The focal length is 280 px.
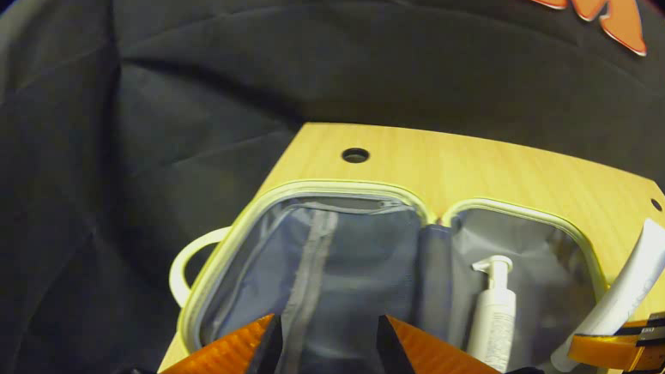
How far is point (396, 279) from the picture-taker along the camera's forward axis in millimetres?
289

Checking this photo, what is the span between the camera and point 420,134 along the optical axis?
1.980 ft

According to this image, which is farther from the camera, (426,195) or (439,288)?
(426,195)

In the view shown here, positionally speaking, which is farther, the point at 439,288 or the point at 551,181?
the point at 551,181

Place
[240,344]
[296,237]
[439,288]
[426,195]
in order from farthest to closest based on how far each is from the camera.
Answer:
[426,195], [296,237], [439,288], [240,344]

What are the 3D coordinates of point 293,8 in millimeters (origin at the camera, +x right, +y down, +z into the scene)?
(-66, -357, 374)

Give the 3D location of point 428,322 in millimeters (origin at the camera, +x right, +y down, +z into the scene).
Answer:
(95, 149, 223)

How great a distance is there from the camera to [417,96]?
49.6cm

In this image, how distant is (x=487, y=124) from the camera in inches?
20.24

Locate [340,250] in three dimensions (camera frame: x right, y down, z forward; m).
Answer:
(0.010, 0.090, 0.332)

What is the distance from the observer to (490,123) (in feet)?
1.67

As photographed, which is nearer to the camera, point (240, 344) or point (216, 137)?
point (240, 344)

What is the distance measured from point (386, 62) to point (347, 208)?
314mm

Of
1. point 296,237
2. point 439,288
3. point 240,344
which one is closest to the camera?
point 240,344

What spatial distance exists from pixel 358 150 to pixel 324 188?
0.764ft

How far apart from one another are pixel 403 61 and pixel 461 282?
16.54 inches

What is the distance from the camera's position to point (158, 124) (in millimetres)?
525

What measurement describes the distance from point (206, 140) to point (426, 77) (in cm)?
49.7

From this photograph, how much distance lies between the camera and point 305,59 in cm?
46.5

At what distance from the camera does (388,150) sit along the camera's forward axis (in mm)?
576

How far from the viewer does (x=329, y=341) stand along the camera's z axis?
0.24 metres

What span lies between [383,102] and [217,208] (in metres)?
0.50

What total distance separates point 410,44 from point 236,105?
0.39 meters
